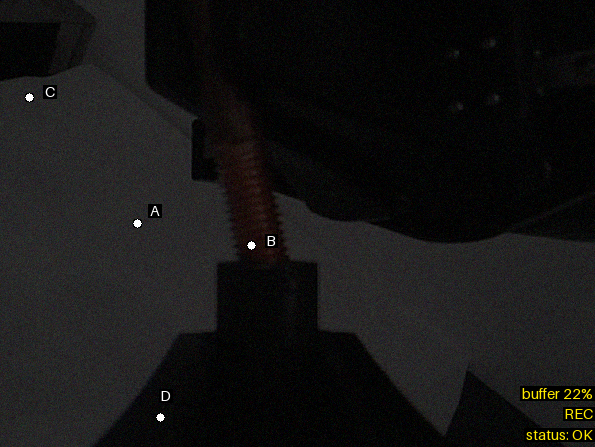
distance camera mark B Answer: 114 mm
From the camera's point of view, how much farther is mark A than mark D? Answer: 551 mm
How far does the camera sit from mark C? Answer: 706 mm
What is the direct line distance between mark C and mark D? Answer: 689 mm
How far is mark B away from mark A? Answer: 543 mm
